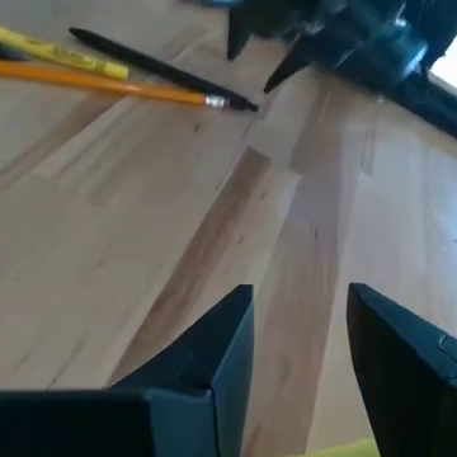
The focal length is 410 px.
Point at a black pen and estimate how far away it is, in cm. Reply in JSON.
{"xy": [114, 50], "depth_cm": 29.9}
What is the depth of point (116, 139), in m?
0.248
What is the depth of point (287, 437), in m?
0.176
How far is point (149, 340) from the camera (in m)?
0.179
